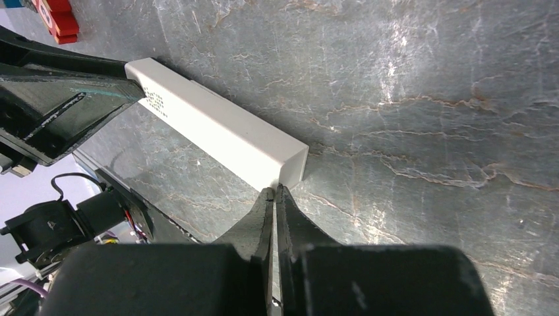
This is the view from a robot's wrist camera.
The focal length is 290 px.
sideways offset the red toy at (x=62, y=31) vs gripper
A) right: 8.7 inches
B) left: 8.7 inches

B)

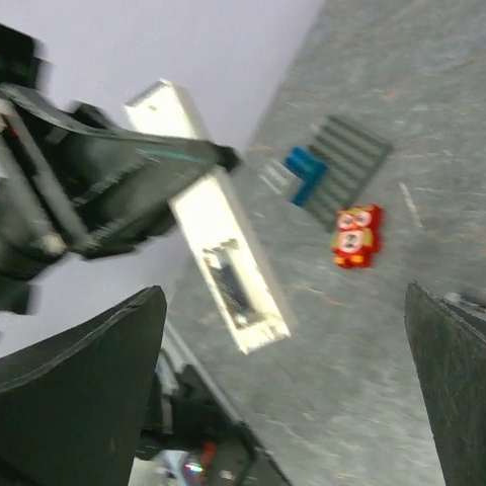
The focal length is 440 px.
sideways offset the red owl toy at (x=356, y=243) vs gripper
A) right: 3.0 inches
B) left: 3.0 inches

A)

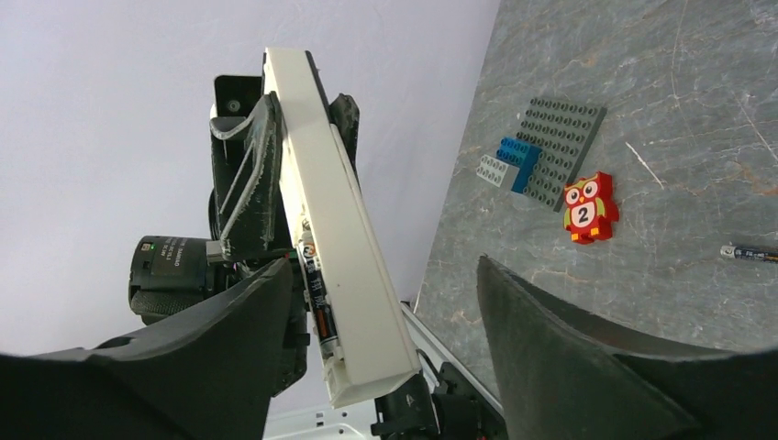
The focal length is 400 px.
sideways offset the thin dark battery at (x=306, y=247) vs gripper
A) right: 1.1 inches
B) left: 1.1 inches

B)

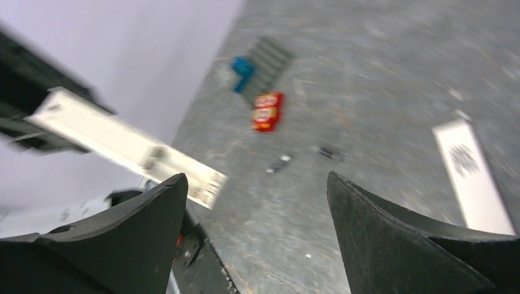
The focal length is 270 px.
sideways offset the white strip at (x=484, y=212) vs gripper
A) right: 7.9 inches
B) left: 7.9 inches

A)

